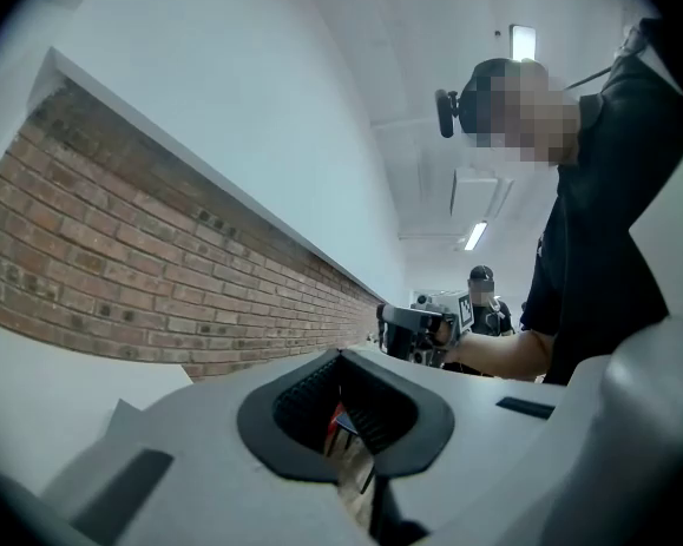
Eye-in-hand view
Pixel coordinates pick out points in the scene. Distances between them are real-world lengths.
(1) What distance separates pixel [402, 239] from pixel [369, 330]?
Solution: 227 centimetres
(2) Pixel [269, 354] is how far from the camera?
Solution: 92 centimetres
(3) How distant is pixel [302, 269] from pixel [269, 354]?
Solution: 55 centimetres
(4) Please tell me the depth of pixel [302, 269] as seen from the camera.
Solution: 114 centimetres
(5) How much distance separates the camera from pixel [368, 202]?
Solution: 175 centimetres
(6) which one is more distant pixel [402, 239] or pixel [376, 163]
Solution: Pixel [402, 239]
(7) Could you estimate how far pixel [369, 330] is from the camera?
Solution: 265 centimetres
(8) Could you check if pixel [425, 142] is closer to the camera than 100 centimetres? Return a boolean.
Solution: False
